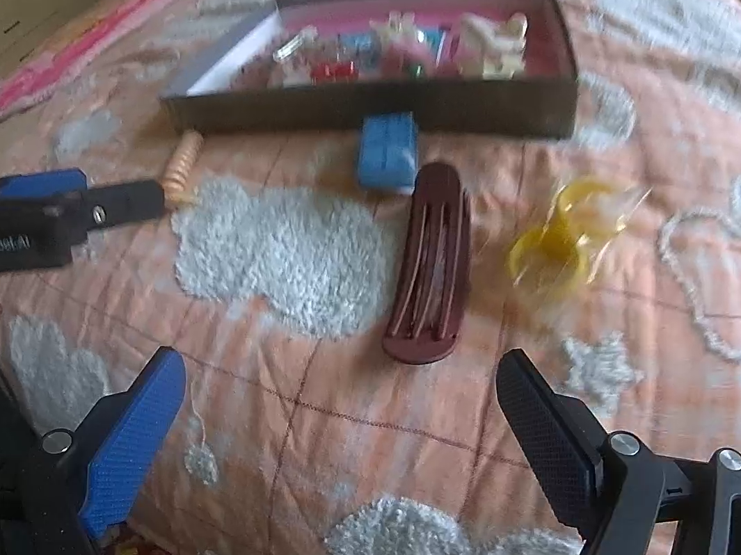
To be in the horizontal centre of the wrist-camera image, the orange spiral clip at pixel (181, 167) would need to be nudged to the right.
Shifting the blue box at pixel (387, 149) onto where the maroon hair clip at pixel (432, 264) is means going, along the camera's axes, 0.017 m right, 0.059 m down and 0.030 m back.
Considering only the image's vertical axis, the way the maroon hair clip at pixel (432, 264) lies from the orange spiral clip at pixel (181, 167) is down.
